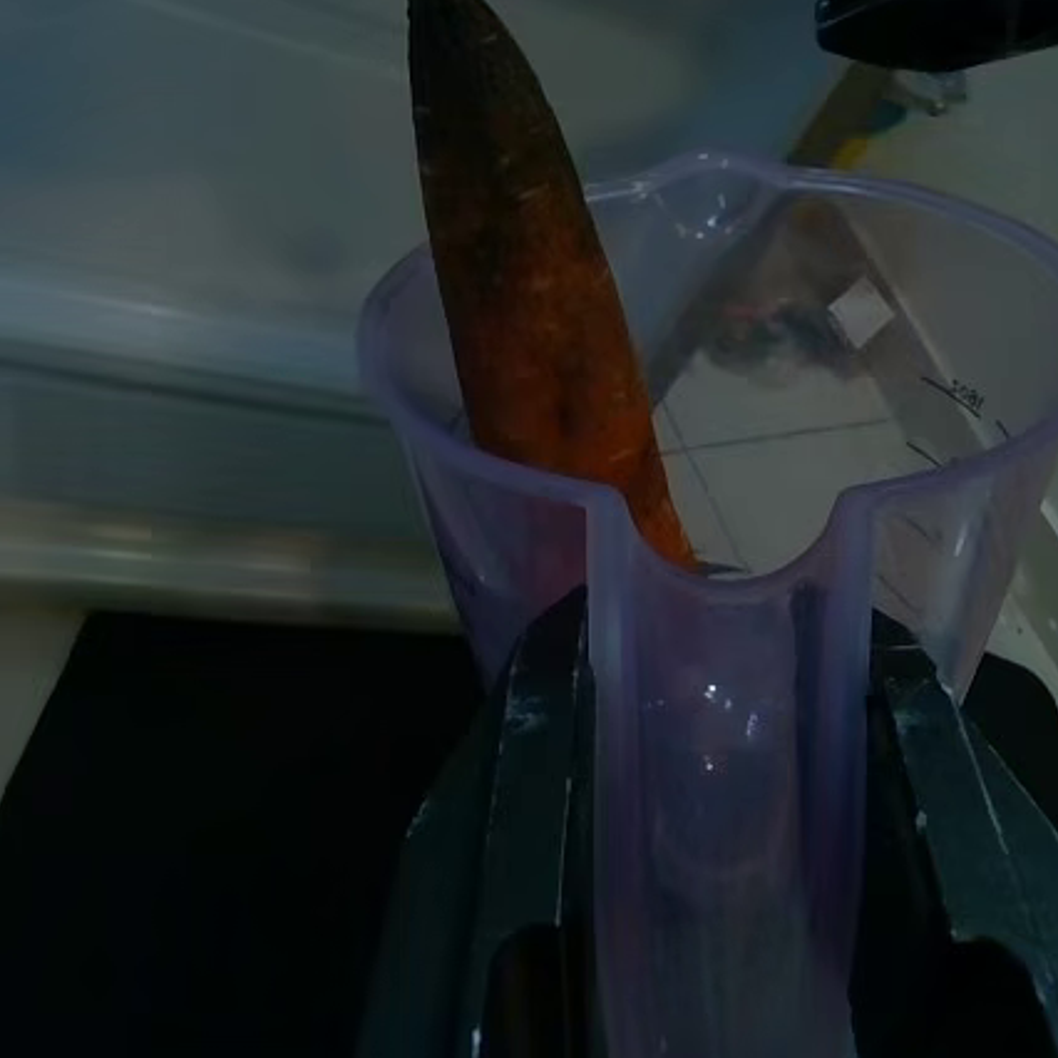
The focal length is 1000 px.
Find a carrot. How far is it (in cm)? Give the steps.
Location: (530, 247)
Opposite edges: (441, 289), (600, 241)
Size in the image = √((600 - 441)² + (289 - 241)²) = 166 px
Actual size ≈ 2.3 cm
Depth = focal length × actual size / size in the image = 1000 × 2.3 / 166 = 13.9 cm
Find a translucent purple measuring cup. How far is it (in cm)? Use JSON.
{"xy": [741, 646], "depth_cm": 9.3}
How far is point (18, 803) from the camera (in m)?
0.57
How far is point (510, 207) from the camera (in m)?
0.13
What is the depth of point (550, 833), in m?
0.07
